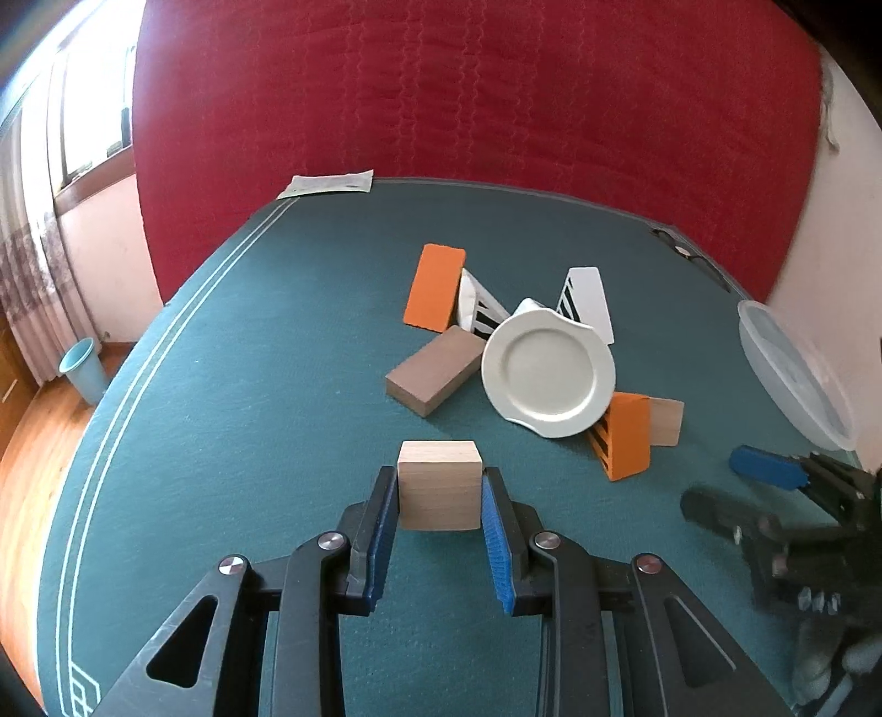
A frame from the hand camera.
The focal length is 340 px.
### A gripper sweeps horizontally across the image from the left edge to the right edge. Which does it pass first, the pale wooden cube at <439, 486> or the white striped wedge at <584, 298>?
the pale wooden cube

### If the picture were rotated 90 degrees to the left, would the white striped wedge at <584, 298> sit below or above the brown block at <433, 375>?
above

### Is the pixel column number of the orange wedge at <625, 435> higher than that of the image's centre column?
yes

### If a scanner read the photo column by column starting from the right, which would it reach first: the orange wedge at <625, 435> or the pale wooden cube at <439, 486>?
the orange wedge

